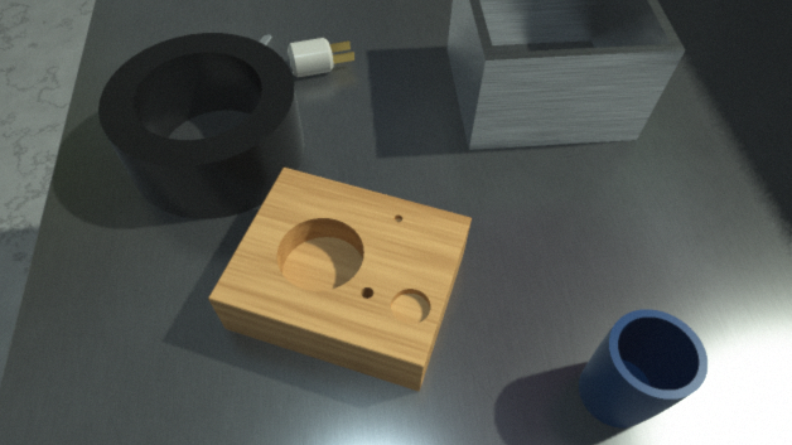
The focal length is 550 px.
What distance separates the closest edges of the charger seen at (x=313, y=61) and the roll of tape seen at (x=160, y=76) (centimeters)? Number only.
2.5
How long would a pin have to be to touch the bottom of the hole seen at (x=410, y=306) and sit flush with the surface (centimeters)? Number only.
0.5
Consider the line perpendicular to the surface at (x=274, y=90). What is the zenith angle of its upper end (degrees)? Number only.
0
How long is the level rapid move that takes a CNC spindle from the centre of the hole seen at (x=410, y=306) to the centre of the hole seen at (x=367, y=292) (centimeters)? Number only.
2.3
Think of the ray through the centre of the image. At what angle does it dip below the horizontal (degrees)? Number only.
54
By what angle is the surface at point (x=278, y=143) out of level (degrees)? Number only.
90
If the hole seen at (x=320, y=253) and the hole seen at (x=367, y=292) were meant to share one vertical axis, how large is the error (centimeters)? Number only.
3.4
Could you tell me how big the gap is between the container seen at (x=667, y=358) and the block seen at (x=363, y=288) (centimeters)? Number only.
7.5
